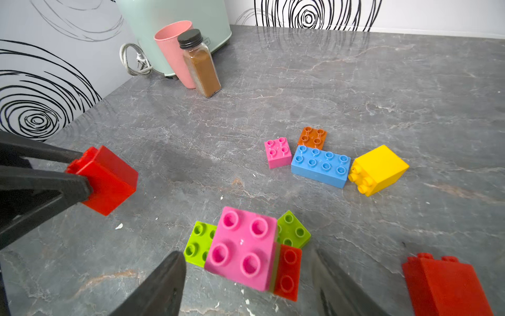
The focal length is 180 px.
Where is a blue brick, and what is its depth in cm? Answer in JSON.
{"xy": [323, 166], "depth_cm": 21.1}
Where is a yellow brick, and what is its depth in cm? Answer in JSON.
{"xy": [377, 168], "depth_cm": 18.5}
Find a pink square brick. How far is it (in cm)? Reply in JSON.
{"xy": [241, 257], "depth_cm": 8.7}
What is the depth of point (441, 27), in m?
0.333
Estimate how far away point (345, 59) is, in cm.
35.3
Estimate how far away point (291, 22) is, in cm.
48.0
